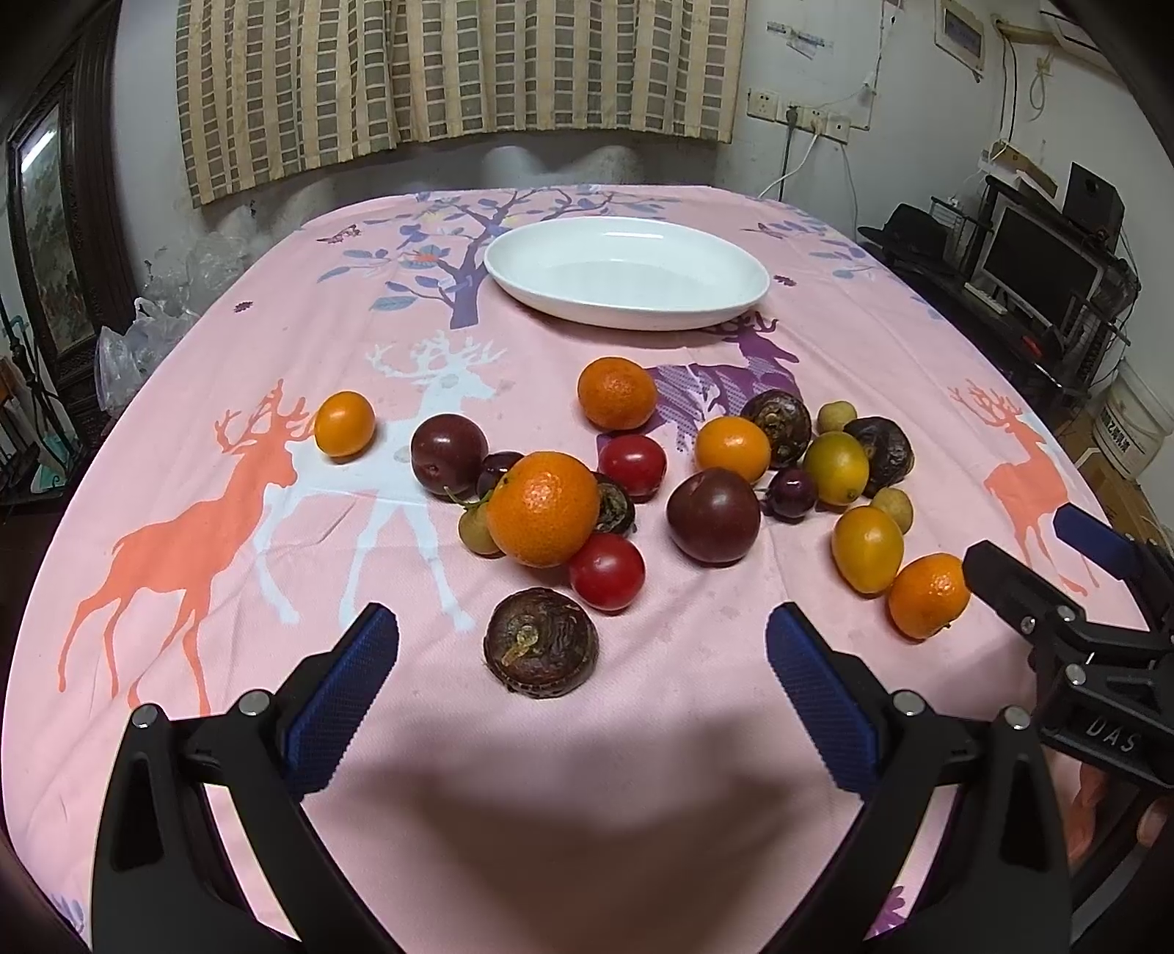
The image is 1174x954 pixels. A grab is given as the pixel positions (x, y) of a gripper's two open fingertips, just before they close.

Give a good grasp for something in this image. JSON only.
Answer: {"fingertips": [[644, 503], [770, 558]]}

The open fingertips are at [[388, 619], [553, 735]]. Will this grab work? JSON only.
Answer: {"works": false, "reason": "slips"}

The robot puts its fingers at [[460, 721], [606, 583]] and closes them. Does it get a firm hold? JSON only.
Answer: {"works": false, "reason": "blocked"}

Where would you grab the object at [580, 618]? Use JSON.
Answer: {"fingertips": [[467, 609], [620, 683]]}

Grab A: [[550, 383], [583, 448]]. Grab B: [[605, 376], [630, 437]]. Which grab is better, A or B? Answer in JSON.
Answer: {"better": "B", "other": "slips"}

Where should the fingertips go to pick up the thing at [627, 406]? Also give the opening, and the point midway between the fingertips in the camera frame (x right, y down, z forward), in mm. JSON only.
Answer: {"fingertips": [[544, 412], [686, 404]], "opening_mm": 82, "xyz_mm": [20, -42, 249]}

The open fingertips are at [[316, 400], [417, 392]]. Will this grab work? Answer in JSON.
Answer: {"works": false, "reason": "misses"}

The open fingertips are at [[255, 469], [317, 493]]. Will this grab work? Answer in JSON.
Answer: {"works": false, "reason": "misses"}

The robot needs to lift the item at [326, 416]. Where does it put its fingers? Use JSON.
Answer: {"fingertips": [[304, 458], [393, 415]]}

